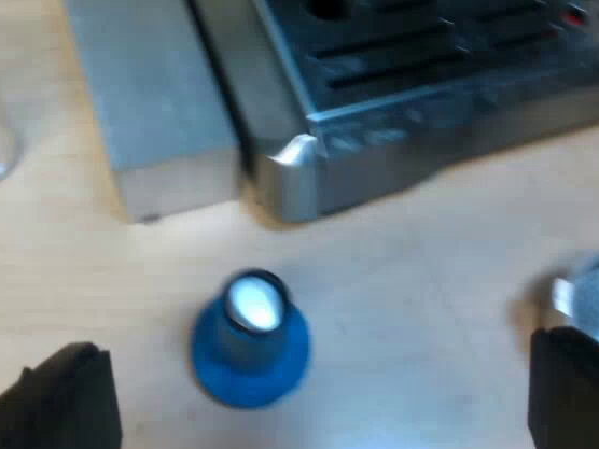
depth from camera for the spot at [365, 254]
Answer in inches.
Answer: 12
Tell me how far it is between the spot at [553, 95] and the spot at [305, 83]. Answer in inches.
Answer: 4
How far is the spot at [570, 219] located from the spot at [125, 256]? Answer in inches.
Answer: 8
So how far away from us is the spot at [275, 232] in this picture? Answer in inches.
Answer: 12
